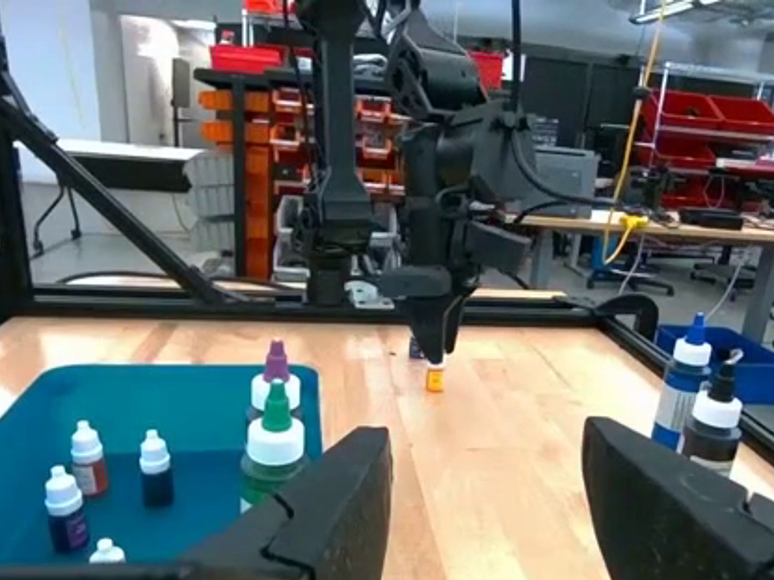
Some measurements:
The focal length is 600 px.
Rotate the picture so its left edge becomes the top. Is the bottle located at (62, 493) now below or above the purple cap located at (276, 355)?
above
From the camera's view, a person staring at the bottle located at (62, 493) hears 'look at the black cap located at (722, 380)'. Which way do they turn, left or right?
right
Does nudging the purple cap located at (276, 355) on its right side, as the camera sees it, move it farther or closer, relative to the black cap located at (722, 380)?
farther
